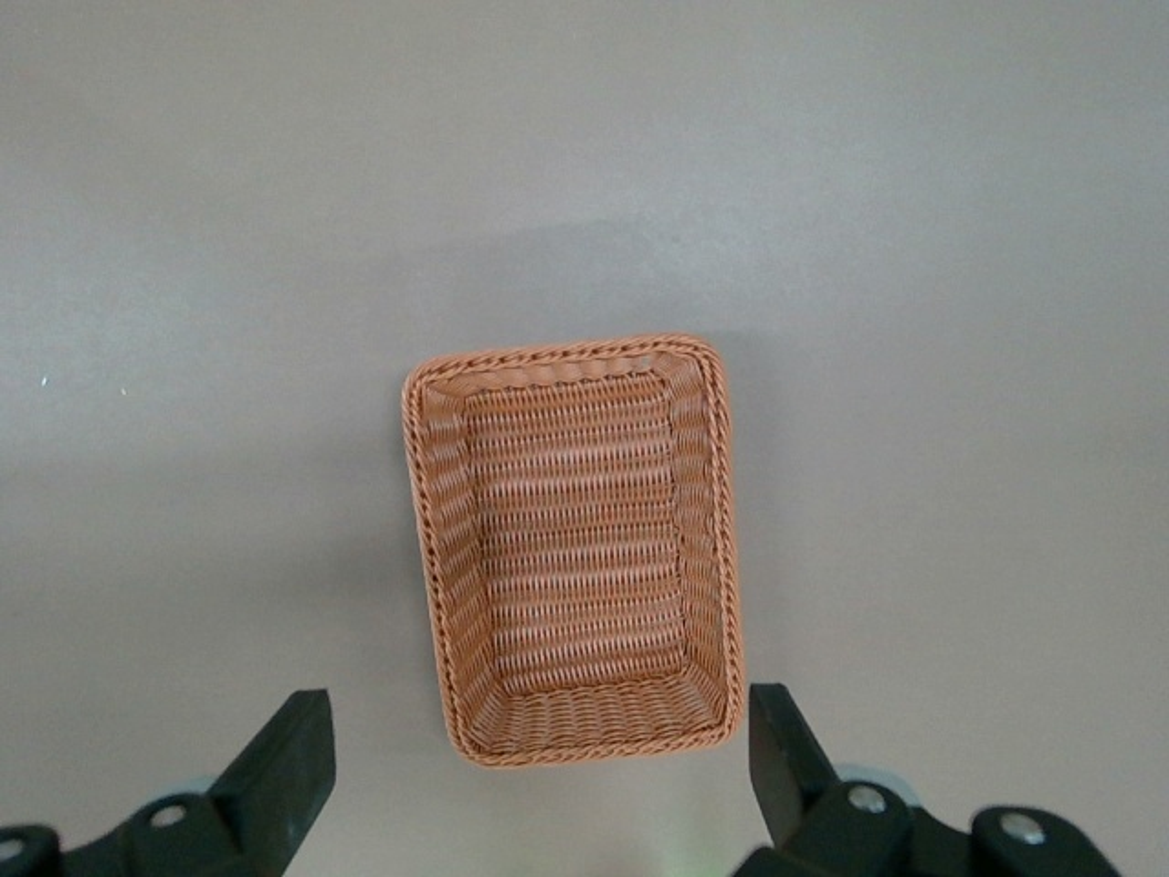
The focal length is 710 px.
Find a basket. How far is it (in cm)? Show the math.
Position in the image: (570, 466)
Opposite edges: (559, 346), (599, 757)
Size in the image = √((599 - 559)² + (757 - 346)²) = 413 px
Actual size ≈ 32.4 cm
Distance = focal length · actual size / size in the image = 710 · 32.4 / 413 = 55.7 cm
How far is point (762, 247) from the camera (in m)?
0.569
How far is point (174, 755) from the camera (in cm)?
63.7
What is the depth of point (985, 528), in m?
0.608
